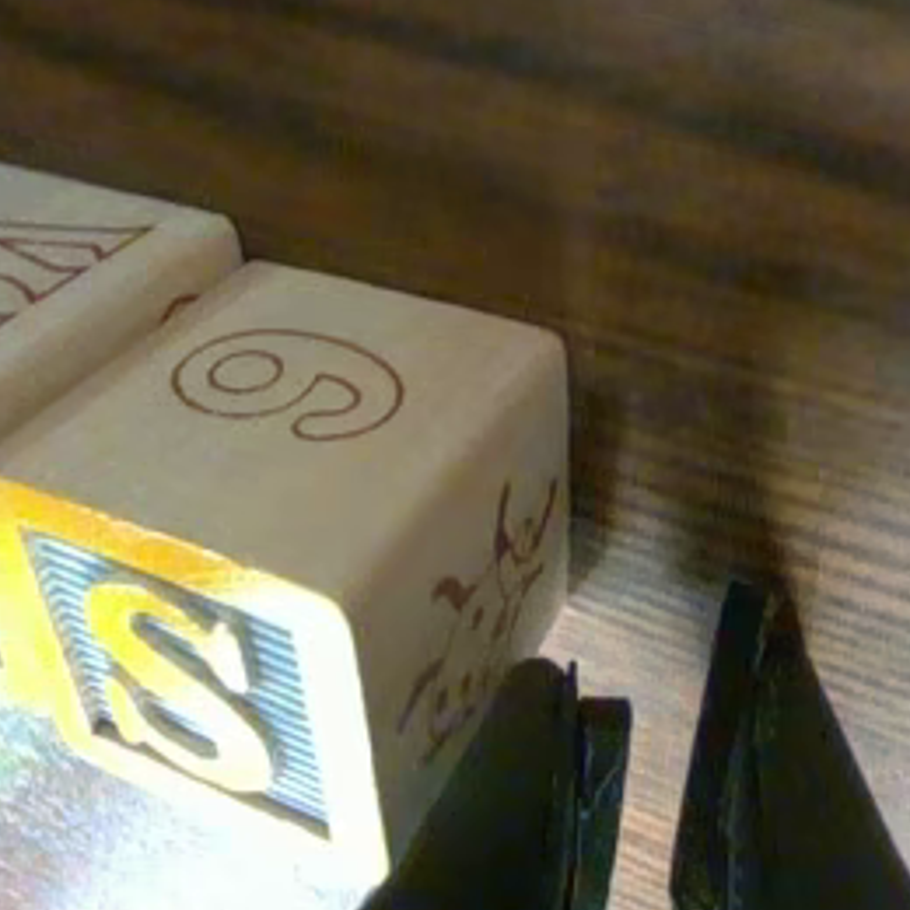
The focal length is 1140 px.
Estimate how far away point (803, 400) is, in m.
0.082
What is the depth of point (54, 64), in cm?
9.6
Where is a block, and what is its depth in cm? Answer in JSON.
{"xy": [281, 502], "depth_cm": 7.0}
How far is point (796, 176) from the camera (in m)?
0.074
